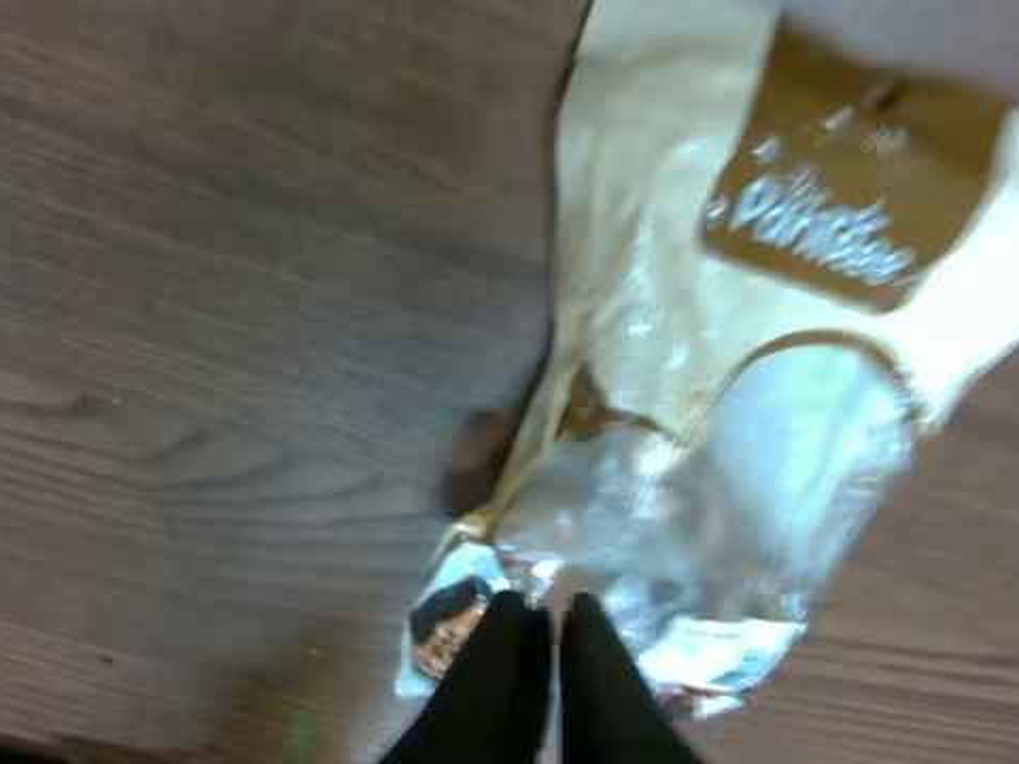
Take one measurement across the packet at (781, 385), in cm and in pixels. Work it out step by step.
True size: about 21.7 cm
Endpoints: (683, 714), (876, 67)
Size in pixels = sqrt((876 - 683)^2 + (714 - 67)^2) = 675 px
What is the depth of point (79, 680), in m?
0.29
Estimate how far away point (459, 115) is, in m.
0.19
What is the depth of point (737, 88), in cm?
16.9
